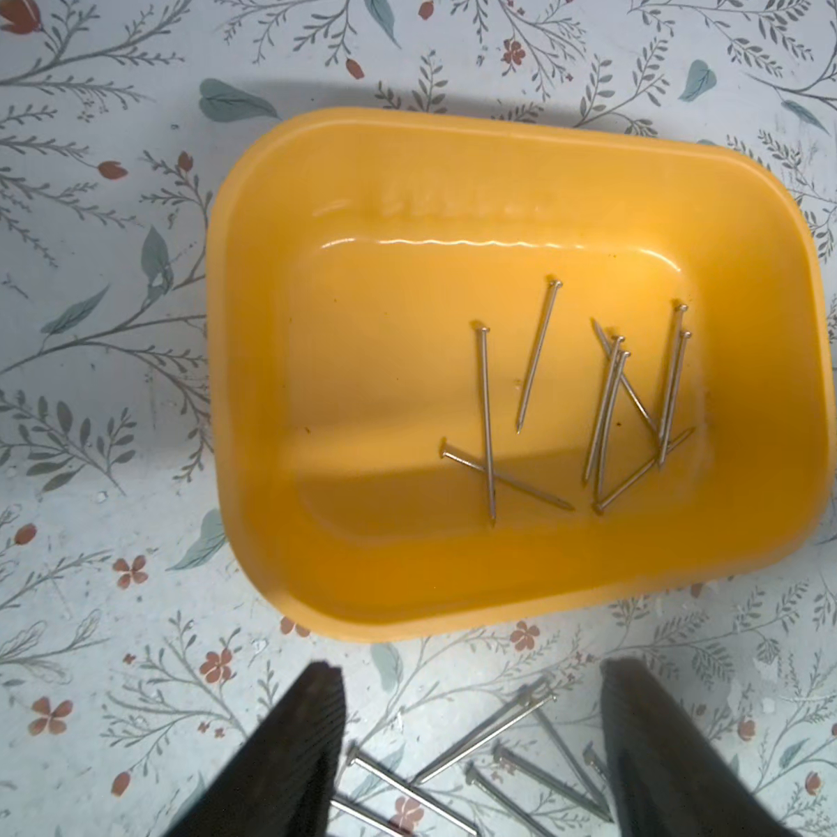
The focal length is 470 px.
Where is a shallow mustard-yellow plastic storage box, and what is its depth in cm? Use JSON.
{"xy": [391, 228], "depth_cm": 21.5}
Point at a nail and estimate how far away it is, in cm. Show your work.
Position in the image: (554, 286)
Edge pixels: (517, 432), (556, 280)
Span in the image = sqrt((556 - 517)^2 + (432 - 280)^2) = 157 px
True span ≈ 7.5 cm
Depth = focal length * true span / span in the image = 470 * 7.5 / 157 = 22.5 cm
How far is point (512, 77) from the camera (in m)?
0.24
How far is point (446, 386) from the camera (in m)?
0.22
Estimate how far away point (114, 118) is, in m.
0.19
